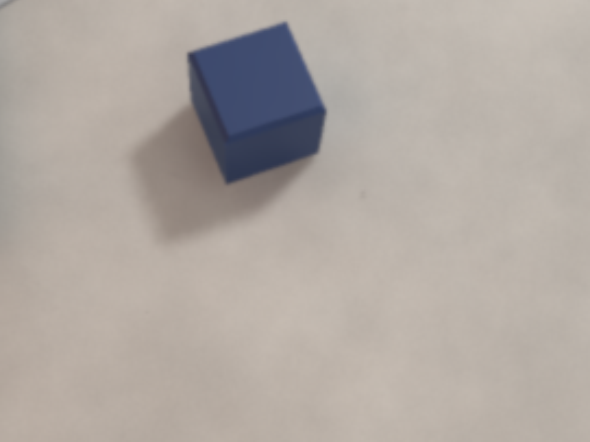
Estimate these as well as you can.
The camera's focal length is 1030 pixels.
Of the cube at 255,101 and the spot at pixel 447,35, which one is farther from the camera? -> Between the spot at pixel 447,35 and the cube at 255,101, the one lying at greater depth is the spot at pixel 447,35.
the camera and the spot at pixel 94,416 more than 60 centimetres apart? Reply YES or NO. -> NO
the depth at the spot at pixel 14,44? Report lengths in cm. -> Looking through the camera, the spot at pixel 14,44 is about 32.0 centimetres away.
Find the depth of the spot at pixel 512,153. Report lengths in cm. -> In this image, the depth of the spot at pixel 512,153 is roughly 31.7 centimetres.
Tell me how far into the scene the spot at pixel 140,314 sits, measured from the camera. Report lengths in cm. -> The z-distance from the camera to the spot at pixel 140,314 is 29.1 centimetres.
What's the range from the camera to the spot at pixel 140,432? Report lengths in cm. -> The spot at pixel 140,432 has a depth from the camera of 27.8 centimetres.
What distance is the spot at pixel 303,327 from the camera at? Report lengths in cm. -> The camera sees the spot at pixel 303,327 at a depth of 29.2 centimetres.
